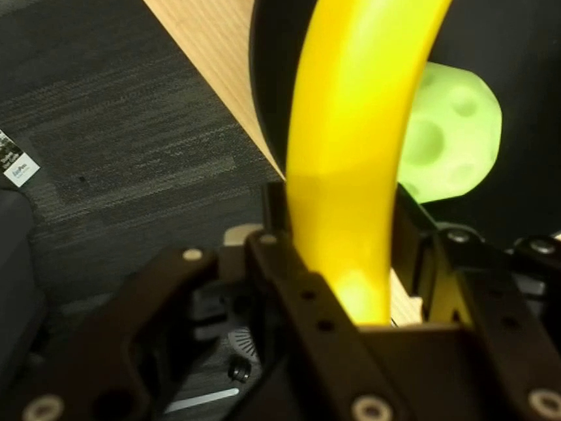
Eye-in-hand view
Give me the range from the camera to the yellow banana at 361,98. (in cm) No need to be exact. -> Around 13 cm.
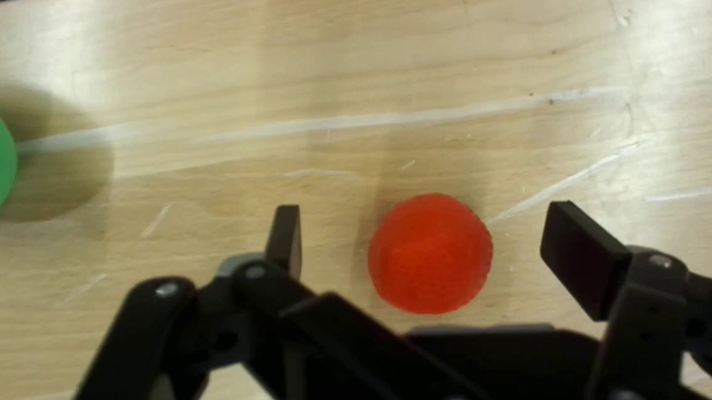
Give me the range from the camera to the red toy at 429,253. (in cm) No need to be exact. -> Around 15 cm.
